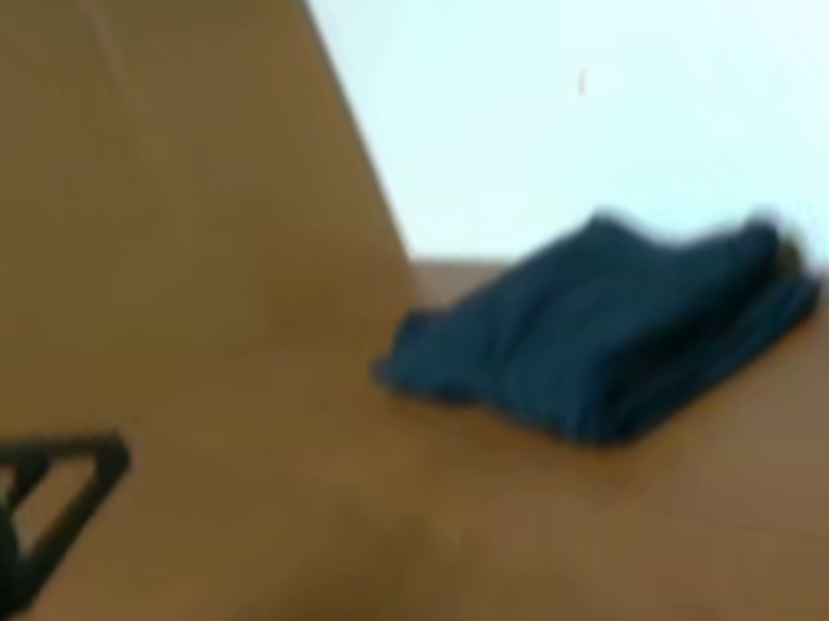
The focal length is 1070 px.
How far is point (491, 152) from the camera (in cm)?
100.0
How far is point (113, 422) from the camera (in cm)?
103.1
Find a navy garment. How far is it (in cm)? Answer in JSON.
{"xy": [626, 317], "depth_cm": 72.6}
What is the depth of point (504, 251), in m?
1.055
